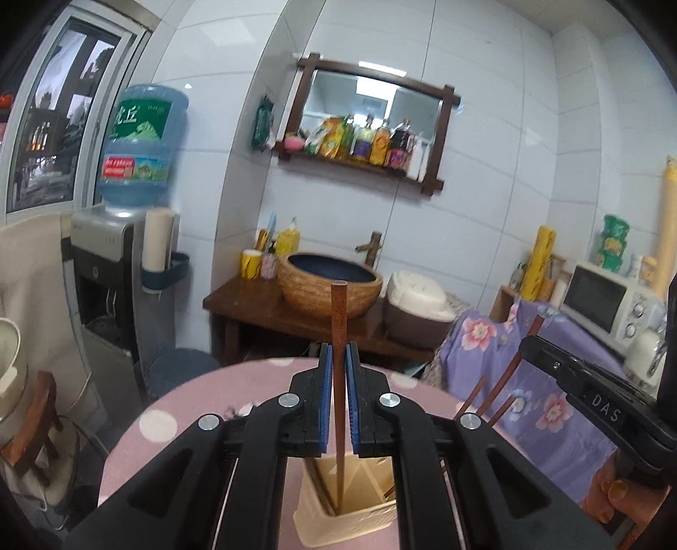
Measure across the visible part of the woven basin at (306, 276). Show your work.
Real size ≈ 34.7 cm
Edge pixels: (277, 278), (378, 295)
Size in the image = √((378 − 277)² + (295 − 278)²) = 102 px
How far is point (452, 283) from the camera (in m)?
1.222
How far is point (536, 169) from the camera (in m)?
1.004
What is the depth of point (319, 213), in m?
1.145
